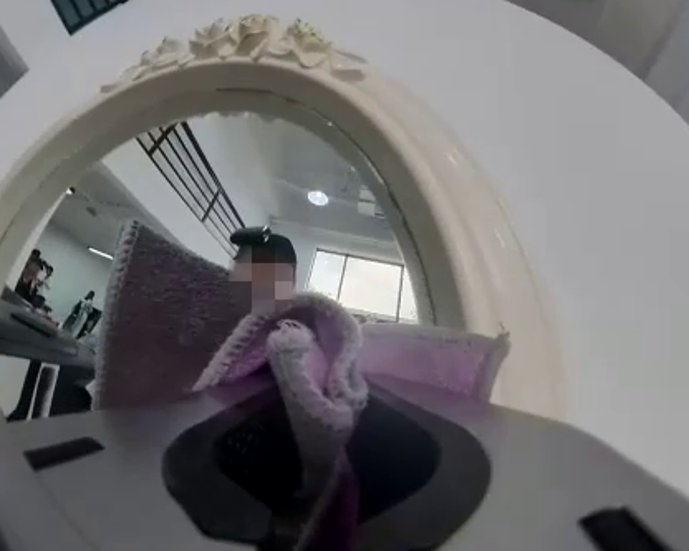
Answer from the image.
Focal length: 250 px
Which one is more in the foreground, pixel (x=148, y=123) or pixel (x=471, y=232)?
Options: pixel (x=148, y=123) | pixel (x=471, y=232)
pixel (x=471, y=232)
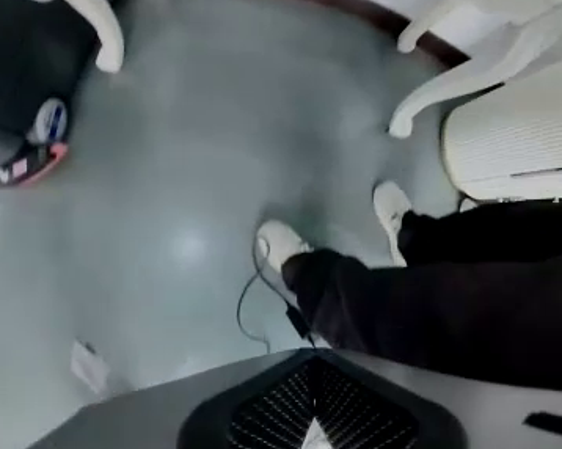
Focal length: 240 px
Which one is more in the foreground, pixel (x=110, y=349) or pixel (x=364, y=383)?
Options: pixel (x=110, y=349) | pixel (x=364, y=383)
pixel (x=364, y=383)
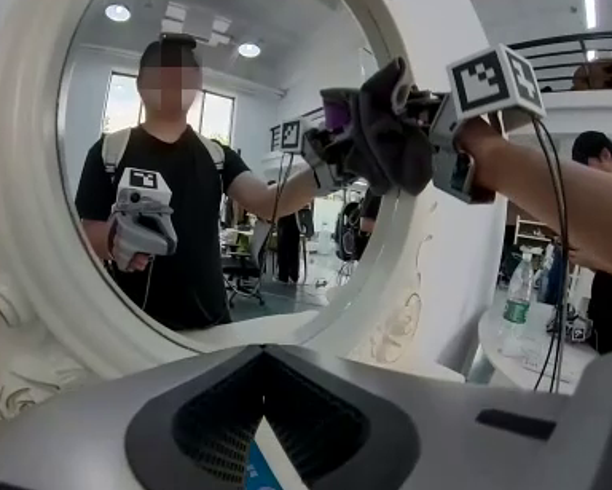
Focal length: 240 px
Which one is more in the foreground, pixel (x=419, y=252) or pixel (x=263, y=439)?
Options: pixel (x=263, y=439) | pixel (x=419, y=252)
pixel (x=263, y=439)
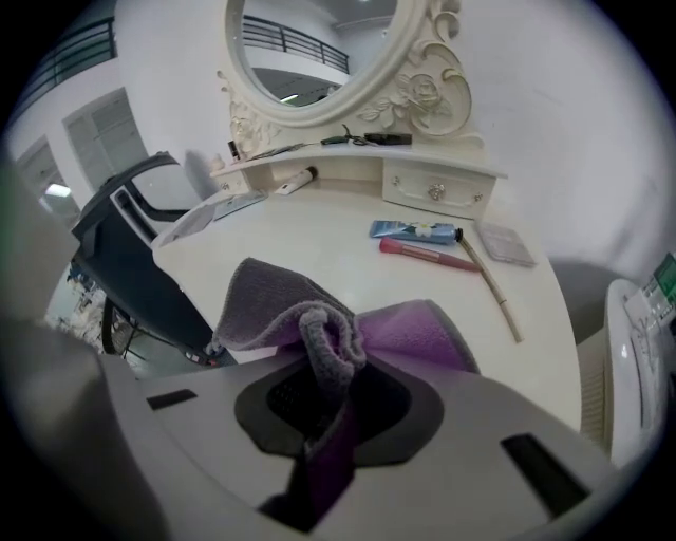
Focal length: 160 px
Which one is more in the foreground, pixel (x=434, y=235) or pixel (x=287, y=356)?
Options: pixel (x=434, y=235) | pixel (x=287, y=356)
pixel (x=287, y=356)
